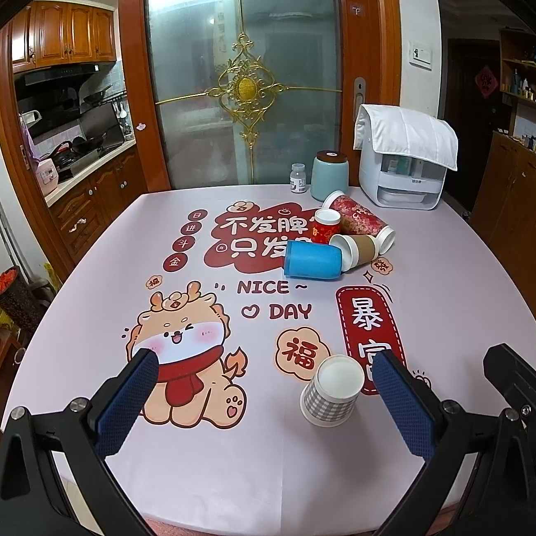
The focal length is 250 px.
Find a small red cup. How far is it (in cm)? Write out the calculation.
Location: (326, 218)
Edge pixels: (312, 223), (340, 229)
Size in pixels = sqrt((340 - 312)^2 + (229 - 223)^2) = 29 px
True size: about 5.8 cm
Depth = focal length * true size / size in pixels = 250 * 5.8 / 29 = 50.0 cm
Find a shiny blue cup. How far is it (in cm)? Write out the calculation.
Location: (306, 259)
Edge pixels: (285, 258), (341, 262)
Size in pixels = sqrt((341 - 285)^2 + (262 - 258)^2) = 56 px
True size: about 10.1 cm
Depth = focal length * true size / size in pixels = 250 * 10.1 / 56 = 45.1 cm
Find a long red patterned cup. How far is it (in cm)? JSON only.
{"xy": [358, 220], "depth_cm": 50.9}
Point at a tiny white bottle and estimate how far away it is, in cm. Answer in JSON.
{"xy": [297, 179], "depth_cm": 72.2}
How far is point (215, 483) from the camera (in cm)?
23.0
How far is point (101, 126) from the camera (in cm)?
162.8
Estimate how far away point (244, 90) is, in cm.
62.6
